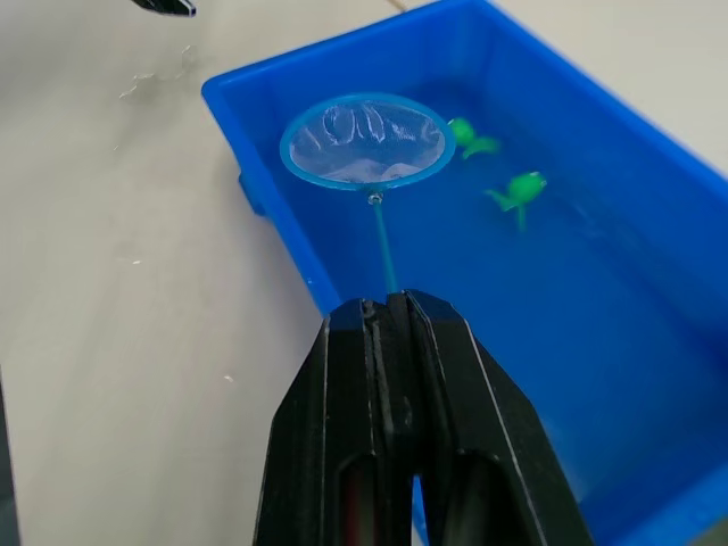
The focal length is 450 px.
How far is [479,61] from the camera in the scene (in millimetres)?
300

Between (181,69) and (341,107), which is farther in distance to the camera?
(181,69)

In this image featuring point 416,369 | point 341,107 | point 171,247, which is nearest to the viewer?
point 416,369

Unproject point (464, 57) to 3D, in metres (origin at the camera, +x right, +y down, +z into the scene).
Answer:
(0.070, -0.147, 0.306)

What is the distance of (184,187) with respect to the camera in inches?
13.16

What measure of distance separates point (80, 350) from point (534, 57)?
1.073 feet

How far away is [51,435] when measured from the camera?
0.813 feet

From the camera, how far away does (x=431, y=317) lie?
0.238 feet

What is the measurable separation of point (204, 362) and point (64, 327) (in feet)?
0.34

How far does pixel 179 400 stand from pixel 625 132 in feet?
0.92

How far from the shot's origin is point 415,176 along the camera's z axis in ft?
0.63

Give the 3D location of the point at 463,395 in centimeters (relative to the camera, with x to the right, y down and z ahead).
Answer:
(1.4, 1.7, 6.1)

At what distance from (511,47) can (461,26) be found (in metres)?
0.04

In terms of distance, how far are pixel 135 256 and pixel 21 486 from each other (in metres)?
0.15

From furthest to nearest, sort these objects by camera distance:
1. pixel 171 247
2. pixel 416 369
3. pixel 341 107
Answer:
pixel 171 247 → pixel 341 107 → pixel 416 369

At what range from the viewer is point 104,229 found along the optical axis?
1.063ft

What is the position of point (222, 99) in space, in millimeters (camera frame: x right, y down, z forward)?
(-84, -101, 263)

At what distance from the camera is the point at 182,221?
31.7cm

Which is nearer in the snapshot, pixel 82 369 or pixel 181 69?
pixel 82 369

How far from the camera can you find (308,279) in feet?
0.68

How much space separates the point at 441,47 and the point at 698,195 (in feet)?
0.61

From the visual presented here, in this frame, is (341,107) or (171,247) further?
(171,247)

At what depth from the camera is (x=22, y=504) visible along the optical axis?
230mm
